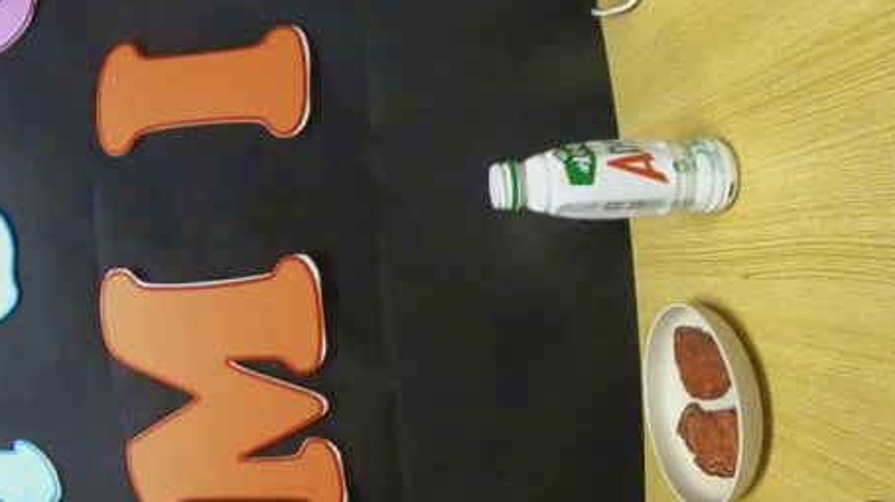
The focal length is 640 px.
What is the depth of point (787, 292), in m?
0.382
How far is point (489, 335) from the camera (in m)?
0.774
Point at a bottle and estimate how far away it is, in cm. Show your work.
Location: (610, 174)
Opposite edges: (487, 181), (736, 176)
Size in pixels = sqrt((736 - 487)^2 + (181 - 176)^2) = 249 px
Actual size ≈ 17.5 cm
Distance = focal length * actual size / size in pixels = 640 * 17.5 / 249 = 45.0 cm
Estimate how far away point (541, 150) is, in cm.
76.2
